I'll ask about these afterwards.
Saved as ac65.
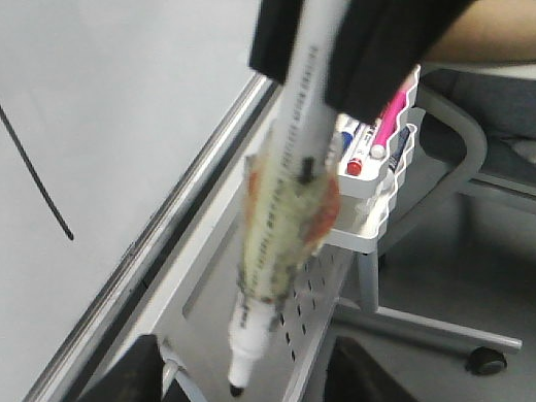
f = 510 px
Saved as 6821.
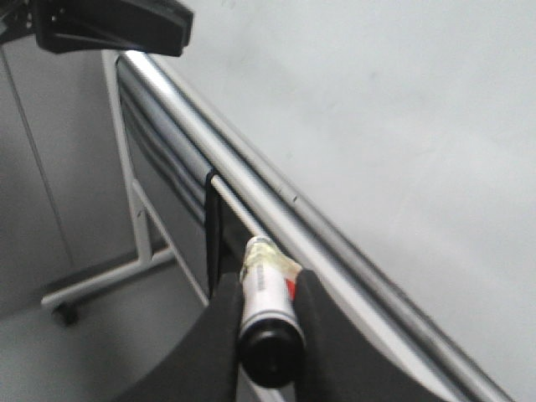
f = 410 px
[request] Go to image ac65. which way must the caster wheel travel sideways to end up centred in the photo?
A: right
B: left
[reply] B
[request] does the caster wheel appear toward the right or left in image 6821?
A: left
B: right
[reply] A
